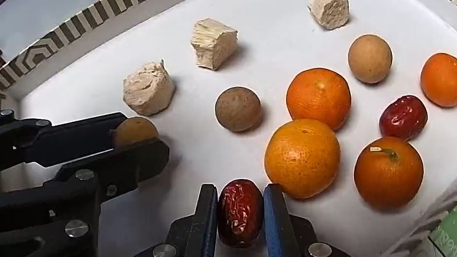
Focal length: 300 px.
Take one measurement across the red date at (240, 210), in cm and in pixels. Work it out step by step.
True size ≈ 2.8 cm
Endpoints: (238, 248), (242, 179)
Size in pixels = sqrt((242 - 238)^2 + (248 - 179)^2) = 69 px
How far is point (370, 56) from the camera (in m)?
0.14
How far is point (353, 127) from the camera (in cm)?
14.5
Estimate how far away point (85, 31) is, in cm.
19.3
